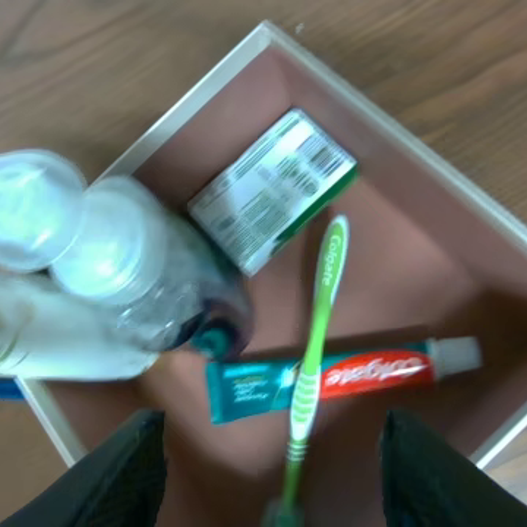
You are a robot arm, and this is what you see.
Would pushing the green toothbrush at (331, 264) toward the toothpaste at (249, 385) send it rightward in this image? Answer: no
When listing objects in order starting from the image's right edge, does the green toothbrush at (331, 264) come after or before the gripper? Answer: before
Suppose the photo is turned upside down. Does the green toothbrush at (331, 264) end up nearer the bottom than the toothpaste at (249, 385)? Answer: yes
